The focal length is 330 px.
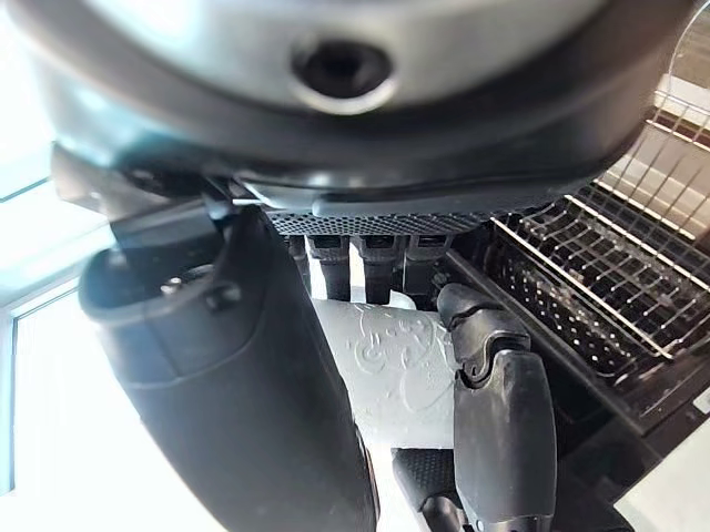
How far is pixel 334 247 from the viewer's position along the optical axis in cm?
13.3

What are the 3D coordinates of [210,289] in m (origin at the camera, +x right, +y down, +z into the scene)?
(-0.022, 0.002, 0.051)

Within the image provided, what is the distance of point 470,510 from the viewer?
108mm

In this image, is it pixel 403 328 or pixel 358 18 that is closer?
pixel 358 18

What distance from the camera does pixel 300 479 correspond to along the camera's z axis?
68 mm

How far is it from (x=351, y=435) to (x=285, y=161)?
0.214ft

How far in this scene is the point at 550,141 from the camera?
2.04 inches

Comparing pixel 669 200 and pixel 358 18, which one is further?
pixel 669 200

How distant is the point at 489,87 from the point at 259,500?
8.0cm

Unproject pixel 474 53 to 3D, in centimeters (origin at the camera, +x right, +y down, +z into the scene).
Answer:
(1.5, -2.8, 4.1)

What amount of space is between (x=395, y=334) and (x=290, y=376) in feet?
0.256

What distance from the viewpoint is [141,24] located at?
0.037 metres

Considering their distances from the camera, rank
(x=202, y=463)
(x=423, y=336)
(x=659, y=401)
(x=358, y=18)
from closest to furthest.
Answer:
(x=358, y=18) → (x=202, y=463) → (x=423, y=336) → (x=659, y=401)

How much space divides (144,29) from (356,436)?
8.8cm

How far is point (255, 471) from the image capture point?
2.44 inches

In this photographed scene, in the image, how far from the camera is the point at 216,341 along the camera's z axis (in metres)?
0.053

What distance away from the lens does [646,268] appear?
0.416m

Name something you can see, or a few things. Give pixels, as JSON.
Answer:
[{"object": "embossed cup wall", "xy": [394, 366]}]
